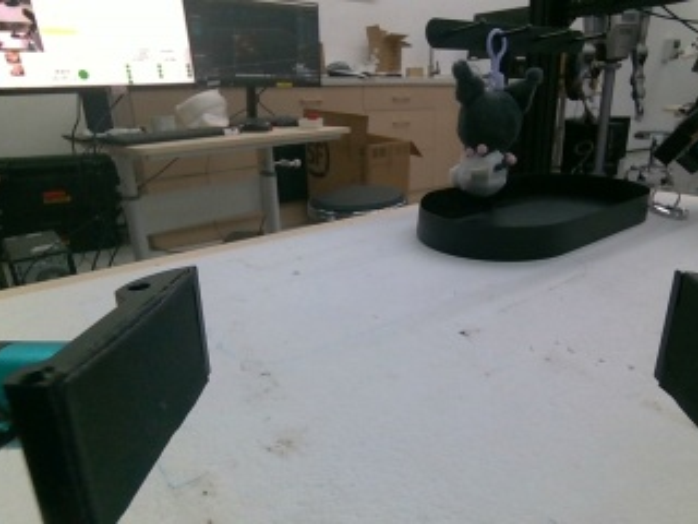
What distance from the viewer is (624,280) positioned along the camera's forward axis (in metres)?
0.338

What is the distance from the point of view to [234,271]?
395 mm

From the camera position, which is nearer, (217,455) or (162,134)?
(217,455)

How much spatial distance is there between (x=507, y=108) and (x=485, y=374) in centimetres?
33.9

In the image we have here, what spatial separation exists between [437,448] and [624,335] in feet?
0.489

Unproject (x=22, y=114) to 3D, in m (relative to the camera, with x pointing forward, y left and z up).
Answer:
(2.561, 1.678, 0.762)

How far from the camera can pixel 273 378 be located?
245mm

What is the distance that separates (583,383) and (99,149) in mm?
1677

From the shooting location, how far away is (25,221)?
2498mm

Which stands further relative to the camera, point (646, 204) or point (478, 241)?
point (646, 204)

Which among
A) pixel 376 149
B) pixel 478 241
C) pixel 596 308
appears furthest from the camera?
pixel 376 149

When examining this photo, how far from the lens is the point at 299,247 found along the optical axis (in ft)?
1.459

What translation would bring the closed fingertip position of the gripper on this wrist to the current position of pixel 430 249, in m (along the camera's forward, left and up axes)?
(0.312, -0.056, 0.018)

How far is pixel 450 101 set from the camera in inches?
122.58

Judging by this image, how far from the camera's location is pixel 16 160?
8.018ft

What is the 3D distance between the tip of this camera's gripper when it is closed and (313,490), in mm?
104

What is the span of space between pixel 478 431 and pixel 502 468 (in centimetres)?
2.2

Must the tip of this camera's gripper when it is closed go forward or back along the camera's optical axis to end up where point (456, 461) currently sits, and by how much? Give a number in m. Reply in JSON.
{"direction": "forward", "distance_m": 0.070}

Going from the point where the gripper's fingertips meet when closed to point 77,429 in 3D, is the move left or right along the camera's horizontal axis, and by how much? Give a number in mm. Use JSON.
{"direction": "left", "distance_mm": 50}

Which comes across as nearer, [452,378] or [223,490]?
[223,490]

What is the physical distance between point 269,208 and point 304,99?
2.482 ft

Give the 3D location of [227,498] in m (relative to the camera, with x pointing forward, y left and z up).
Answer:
(0.174, 0.043, -0.086)

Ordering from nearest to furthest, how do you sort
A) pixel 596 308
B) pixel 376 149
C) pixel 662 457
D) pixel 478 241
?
pixel 662 457 → pixel 596 308 → pixel 478 241 → pixel 376 149

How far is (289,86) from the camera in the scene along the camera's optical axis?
1.997 metres

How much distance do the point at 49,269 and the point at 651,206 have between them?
1620 mm

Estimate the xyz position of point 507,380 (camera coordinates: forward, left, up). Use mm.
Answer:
(230, -79, -59)

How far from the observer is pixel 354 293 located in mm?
339
